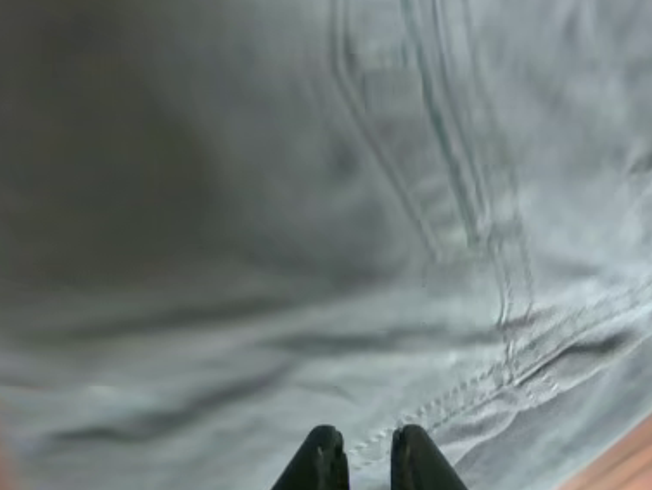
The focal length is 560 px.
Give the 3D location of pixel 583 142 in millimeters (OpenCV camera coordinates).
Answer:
(101, -40, 214)

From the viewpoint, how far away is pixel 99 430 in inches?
7.15

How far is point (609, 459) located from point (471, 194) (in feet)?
0.391

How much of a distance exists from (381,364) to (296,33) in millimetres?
119

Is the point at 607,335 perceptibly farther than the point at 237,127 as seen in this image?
Yes

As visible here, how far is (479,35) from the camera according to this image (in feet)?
0.682

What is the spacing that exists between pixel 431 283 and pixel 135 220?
10.3 centimetres

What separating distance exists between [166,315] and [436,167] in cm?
10.7

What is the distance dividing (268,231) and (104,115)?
6.3cm

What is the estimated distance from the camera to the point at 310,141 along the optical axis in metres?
0.196

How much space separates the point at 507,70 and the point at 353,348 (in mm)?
119

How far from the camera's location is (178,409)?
0.609ft

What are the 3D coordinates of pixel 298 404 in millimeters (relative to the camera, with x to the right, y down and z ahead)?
(-9, 54, 192)

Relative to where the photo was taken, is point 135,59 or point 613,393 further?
point 613,393

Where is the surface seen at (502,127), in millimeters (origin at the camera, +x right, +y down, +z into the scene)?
(67, -44, 208)

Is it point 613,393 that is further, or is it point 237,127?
point 613,393

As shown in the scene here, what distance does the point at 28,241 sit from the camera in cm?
18.0

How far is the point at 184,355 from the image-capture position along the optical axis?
0.612 ft

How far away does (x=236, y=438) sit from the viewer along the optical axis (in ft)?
0.619

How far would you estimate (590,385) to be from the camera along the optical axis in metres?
0.211

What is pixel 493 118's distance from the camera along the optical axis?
8.18 inches
